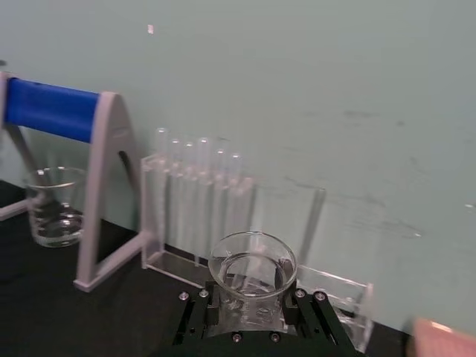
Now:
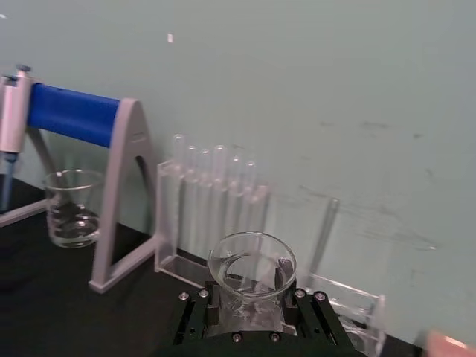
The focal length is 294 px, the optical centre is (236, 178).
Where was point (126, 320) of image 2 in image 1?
[112, 318]
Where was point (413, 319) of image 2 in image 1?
[401, 306]
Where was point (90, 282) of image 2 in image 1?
[75, 282]
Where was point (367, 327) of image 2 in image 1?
[355, 316]
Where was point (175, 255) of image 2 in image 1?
[162, 251]
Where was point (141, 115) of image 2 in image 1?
[123, 109]
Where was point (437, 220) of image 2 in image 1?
[422, 207]
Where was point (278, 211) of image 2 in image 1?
[265, 203]
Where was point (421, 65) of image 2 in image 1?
[403, 51]
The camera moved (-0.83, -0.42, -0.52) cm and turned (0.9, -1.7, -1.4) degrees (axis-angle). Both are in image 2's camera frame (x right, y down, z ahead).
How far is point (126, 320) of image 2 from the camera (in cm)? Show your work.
Match in image 1: (112, 318)
Lens distortion: small
Without the rotation = (112, 318) rotated by (-0.9, 1.7, 1.4) degrees = (118, 319)
Parallax in x = 118 - 126 = -8 px, too small to triangulate
Depth by eye ≈ 38.7 cm
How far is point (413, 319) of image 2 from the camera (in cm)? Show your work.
Match in image 1: (401, 306)
Lens distortion: small
Without the rotation = (401, 306) rotated by (-0.9, 1.7, 1.4) degrees = (411, 318)
Parallax in x = 411 - 413 = -2 px, too small to triangulate
Depth by eye ≈ 39.6 cm
